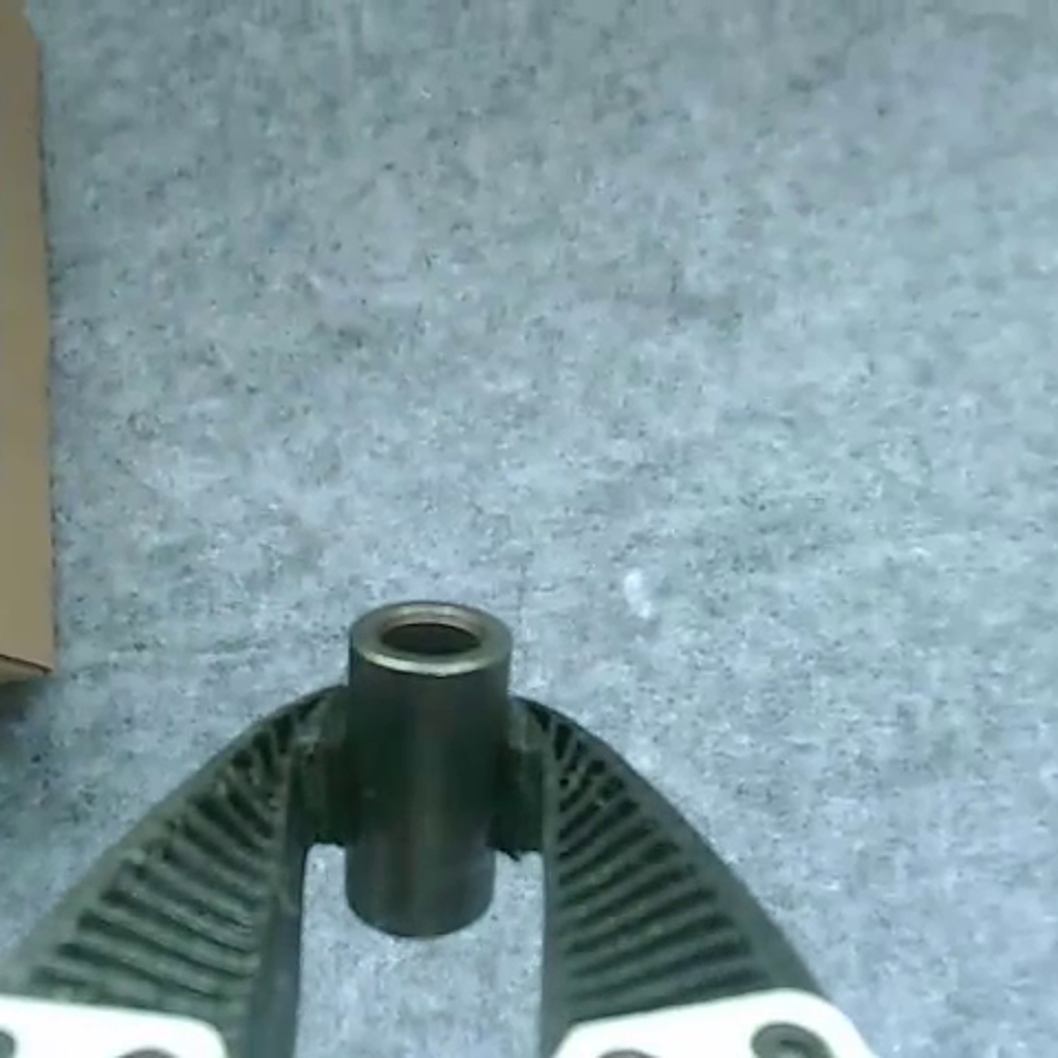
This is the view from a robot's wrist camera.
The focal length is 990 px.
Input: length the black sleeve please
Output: 3.9 cm
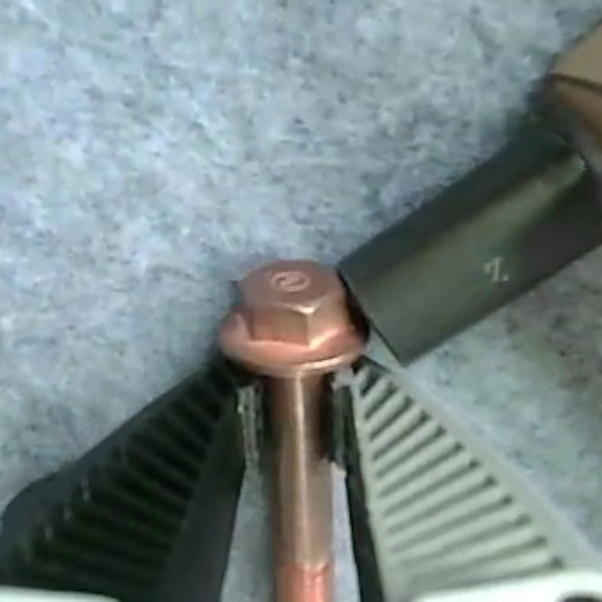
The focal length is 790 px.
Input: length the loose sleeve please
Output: 3.5 cm
